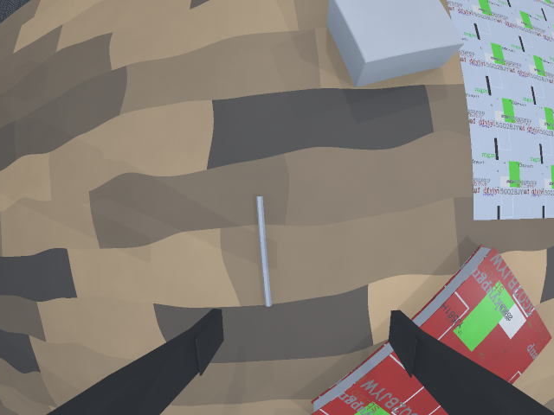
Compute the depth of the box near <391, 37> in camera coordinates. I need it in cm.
The depth is 16.1 cm.

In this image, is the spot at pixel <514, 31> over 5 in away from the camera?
yes

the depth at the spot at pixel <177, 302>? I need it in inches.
8.8 in from the camera.

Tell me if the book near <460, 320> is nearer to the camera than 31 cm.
yes

